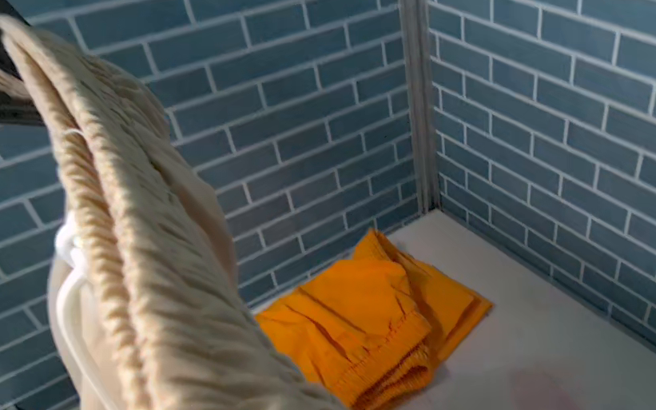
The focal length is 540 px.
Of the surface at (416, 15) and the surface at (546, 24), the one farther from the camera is the surface at (416, 15).
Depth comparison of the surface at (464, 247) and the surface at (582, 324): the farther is the surface at (464, 247).
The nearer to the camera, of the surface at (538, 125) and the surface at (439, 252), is the surface at (538, 125).
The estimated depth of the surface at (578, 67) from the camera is 26.9 inches.
